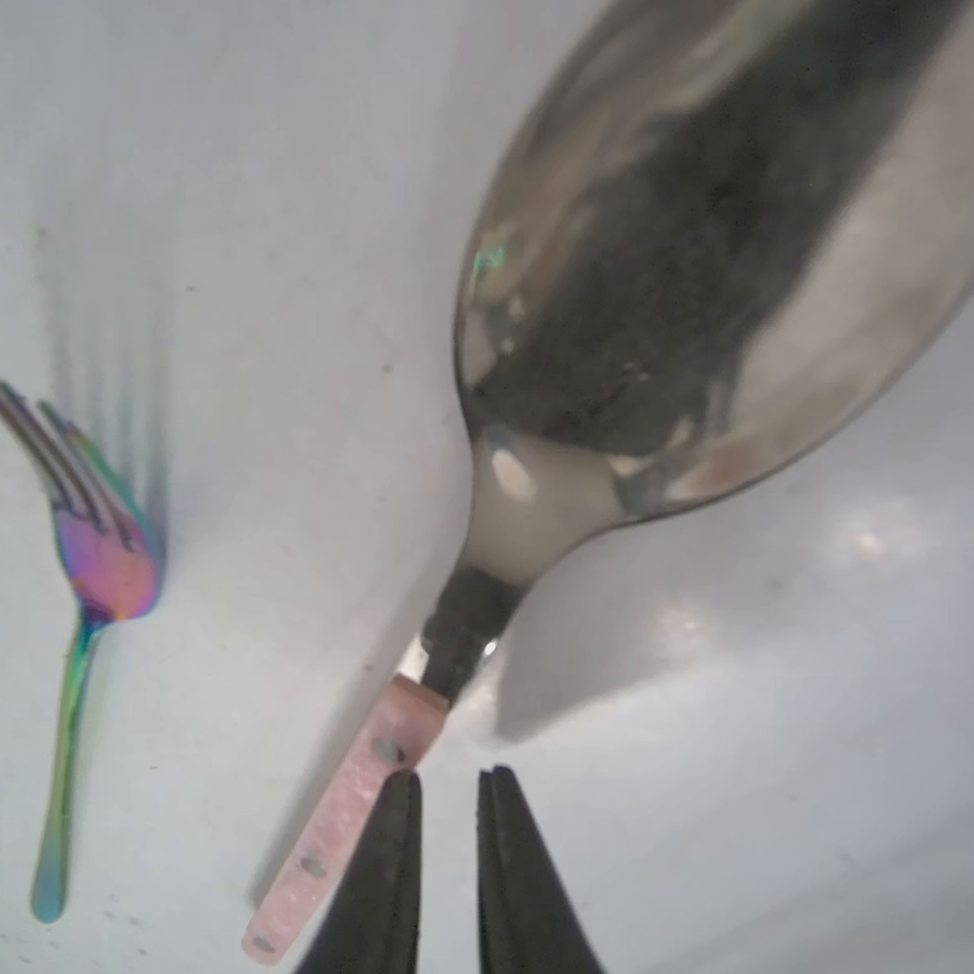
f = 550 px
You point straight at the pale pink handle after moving 9 millimeters to the left and 16 millimeters up.
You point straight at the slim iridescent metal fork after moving 69 millimeters to the left and 32 millimeters up.
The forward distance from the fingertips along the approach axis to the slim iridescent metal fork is 27 millimeters.
